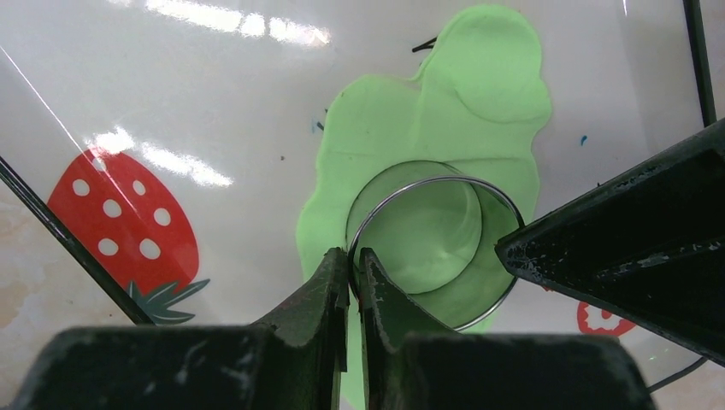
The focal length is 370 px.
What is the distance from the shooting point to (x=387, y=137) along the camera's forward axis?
0.522ft

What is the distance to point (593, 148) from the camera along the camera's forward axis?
0.173 m

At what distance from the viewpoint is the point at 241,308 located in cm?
17.6

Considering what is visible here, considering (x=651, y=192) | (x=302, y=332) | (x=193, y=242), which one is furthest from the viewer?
(x=193, y=242)

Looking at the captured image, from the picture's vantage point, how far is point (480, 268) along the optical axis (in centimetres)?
17.3

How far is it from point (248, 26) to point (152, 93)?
0.148 ft

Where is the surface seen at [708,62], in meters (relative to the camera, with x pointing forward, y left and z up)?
(0.169, -0.160, 0.067)

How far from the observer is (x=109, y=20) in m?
0.133

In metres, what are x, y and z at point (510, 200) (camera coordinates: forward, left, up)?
(0.163, -0.065, 0.003)

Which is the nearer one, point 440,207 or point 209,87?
point 209,87

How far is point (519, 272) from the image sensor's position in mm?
139

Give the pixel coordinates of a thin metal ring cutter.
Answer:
(427, 180)

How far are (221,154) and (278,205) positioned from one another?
0.104 feet

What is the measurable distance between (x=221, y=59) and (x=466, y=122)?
0.342 ft

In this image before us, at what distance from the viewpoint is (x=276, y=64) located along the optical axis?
0.145 m

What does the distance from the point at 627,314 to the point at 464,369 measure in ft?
0.353

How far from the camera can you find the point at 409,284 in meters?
0.176

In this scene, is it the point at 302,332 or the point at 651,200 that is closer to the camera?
the point at 302,332
